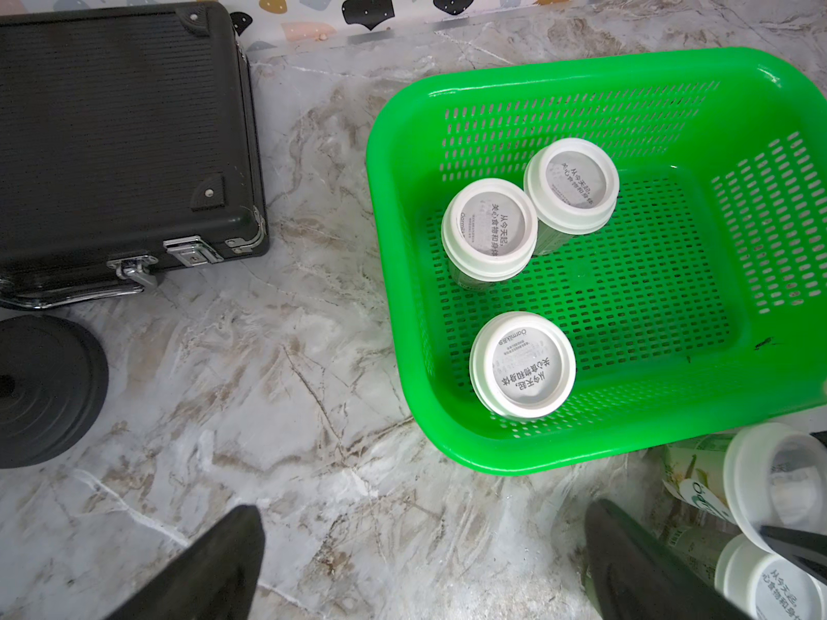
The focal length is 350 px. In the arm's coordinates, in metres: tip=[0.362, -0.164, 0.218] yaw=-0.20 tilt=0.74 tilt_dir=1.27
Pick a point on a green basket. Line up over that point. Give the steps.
Green basket: pixel (709, 302)
Going straight down, the gripper lands at: (401, 453)
Offset right in the picture ≈ 0.293 m
Offset up in the picture ≈ 0.125 m
Picture right, in the arm's axes = (cos(yaw), sin(yaw)) = (cos(-0.20), sin(-0.20)) = (0.980, -0.199)
Picture up, in the arm's axes = (-sin(yaw), cos(yaw)) = (0.199, 0.980)
Move = offset right × picture right + offset up × picture up = 0.293 × (0.980, -0.199) + 0.125 × (0.199, 0.980) = (0.312, 0.064) m
New position = tip + move = (0.362, -0.164) + (0.312, 0.064) = (0.674, -0.100) m
Length of the move = √(0.312² + 0.064²) = 0.318 m
Lined up before the move (within 0.02 m)? 0.318 ≥ 0.02, so no
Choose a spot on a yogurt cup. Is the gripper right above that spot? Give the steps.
Yogurt cup: pixel (523, 362)
Going straight down, the gripper lands at: (401, 453)
Offset right in the picture ≈ 0.080 m
Offset up in the picture ≈ 0.059 m
Picture right, in the arm's axes = (cos(yaw), sin(yaw)) = (cos(-0.20), sin(-0.20)) = (0.980, -0.199)
Picture up, in the arm's axes = (-sin(yaw), cos(yaw)) = (0.199, 0.980)
Move = offset right × picture right + offset up × picture up = 0.080 × (0.980, -0.199) + 0.059 × (0.199, 0.980) = (0.090, 0.042) m
New position = tip + move = (0.362, -0.164) + (0.090, 0.042) = (0.452, -0.122) m
Length of the move = √(0.090² + 0.042²) = 0.099 m
Lined up (within 0.02 m)? 0.099 ≥ 0.02, so no
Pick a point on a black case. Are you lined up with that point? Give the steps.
Black case: pixel (95, 156)
Going straight down, the gripper lands at: (401, 453)
Offset right in the picture ≈ -0.235 m
Offset up in the picture ≈ 0.207 m
Picture right, in the arm's axes = (cos(yaw), sin(yaw)) = (cos(-0.20), sin(-0.20)) = (0.980, -0.199)
Picture up, in the arm's axes = (-sin(yaw), cos(yaw)) = (0.199, 0.980)
Move = offset right × picture right + offset up × picture up = -0.235 × (0.980, -0.199) + 0.207 × (0.199, 0.980) = (-0.189, 0.250) m
New position = tip + move = (0.362, -0.164) + (-0.189, 0.250) = (0.173, 0.086) m
Length of the move = √((-0.189)² + 0.250²) = 0.313 m
Lined up (within 0.02 m)? 0.313 ≥ 0.02, so no
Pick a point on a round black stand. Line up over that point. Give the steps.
Round black stand: pixel (20, 390)
Going straight down, the gripper lands at: (401, 453)
Offset right in the picture ≈ -0.290 m
Offset up in the picture ≈ 0.047 m
Picture right, in the arm's axes = (cos(yaw), sin(yaw)) = (cos(-0.20), sin(-0.20)) = (0.980, -0.199)
Picture up, in the arm's axes = (-sin(yaw), cos(yaw)) = (0.199, 0.980)
Move = offset right × picture right + offset up × picture up = -0.290 × (0.980, -0.199) + 0.047 × (0.199, 0.980) = (-0.275, 0.104) m
New position = tip + move = (0.362, -0.164) + (-0.275, 0.104) = (0.087, -0.060) m
Length of the move = √((-0.275)² + 0.104²) = 0.294 m
Lined up before the move (within 0.02 m)? 0.294 ≥ 0.02, so no
